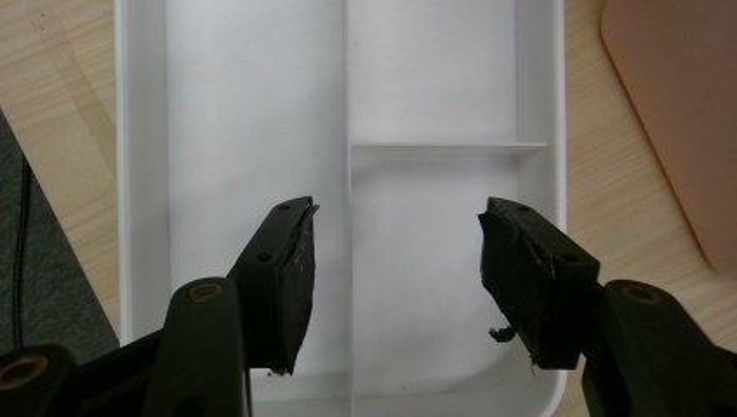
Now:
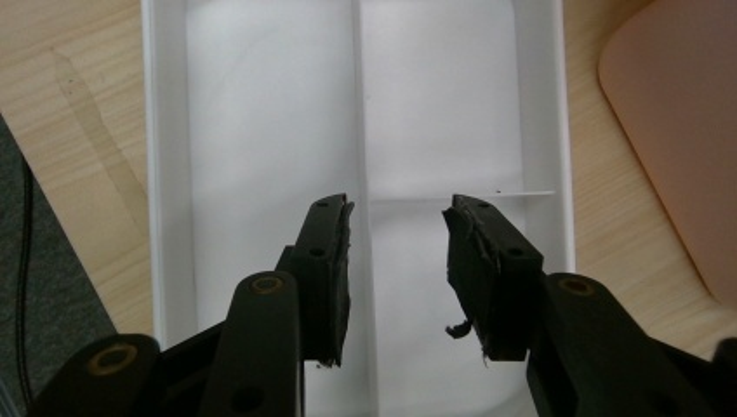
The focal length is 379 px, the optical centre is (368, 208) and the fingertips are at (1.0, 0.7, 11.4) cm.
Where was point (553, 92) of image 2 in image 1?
[550, 39]
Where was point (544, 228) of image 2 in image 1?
[536, 186]
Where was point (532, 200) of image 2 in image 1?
[525, 156]
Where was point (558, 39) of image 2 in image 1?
out of view
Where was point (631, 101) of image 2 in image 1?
[634, 55]
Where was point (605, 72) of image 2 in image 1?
[608, 27]
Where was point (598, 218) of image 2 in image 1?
[594, 180]
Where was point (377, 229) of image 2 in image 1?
[359, 183]
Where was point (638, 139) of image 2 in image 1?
[640, 97]
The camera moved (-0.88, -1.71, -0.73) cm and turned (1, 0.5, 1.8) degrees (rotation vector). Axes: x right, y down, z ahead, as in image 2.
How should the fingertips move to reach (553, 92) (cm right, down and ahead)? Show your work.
Same point in image 1: (550, 39)
Lens distortion: small
With the camera's turn undone = (550, 39) rotated by (-1, -0.5, -1.8) degrees = (539, 42)
Disparity in y = 42 - 92 = -50 px
Pixels from centre = 42 - 208 = -166 px
Depth = (focal length * move down - pixels from centre * move ahead) / disparity = (379 * (-1.71) - (-166) * (-0.73)) / (-50) = (-648.09 - 121.18) / (-50) = -769.27 / (-50) = 15.4 cm
Right of the camera = (x - centre x) * depth / focal length = (553 - 368) * 15.4 / 379 = 7.5 cm
Down from the camera = (y - centre y) * depth / focal length = (92 - 208) * 15.4 / 379 = -4.7 cm
From the fingertips = (right, down, depth) - fingertips = (7.5, -4.7, 15.4) - (1.0, 0.7, 11.4) = (6.5, -5.4, 4.0) cm
If I closed now, would that point be between the fingertips? no
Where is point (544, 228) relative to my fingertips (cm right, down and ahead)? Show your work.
Same point in image 1: (536, 186)
Lens distortion: small
With the camera's turn undone = (536, 186) rotated by (-1, -0.5, -1.8) degrees = (531, 188)
Disparity in y = 188 - 228 = -40 px
Pixels from centre = 188 - 208 = -20 px
Depth = (focal length * move down - pixels from centre * move ahead) / disparity = (379 * (-1.71) - (-20) * (-0.73)) / (-40) = (-648.09 - 14.6) / (-40) = -662.69 / (-40) = 16.6 cm
Right of the camera = (x - centre x) * depth / focal length = (544 - 368) * 16.6 / 379 = 7.7 cm
Down from the camera = (y - centre y) * depth / focal length = (228 - 208) * 16.6 / 379 = 0.9 cm
From the fingertips = (right, down, depth) - fingertips = (7.7, 0.9, 16.6) - (1.0, 0.7, 11.4) = (6.7, 0.2, 5.2) cm
If I closed now, would that point be between the fingertips? no
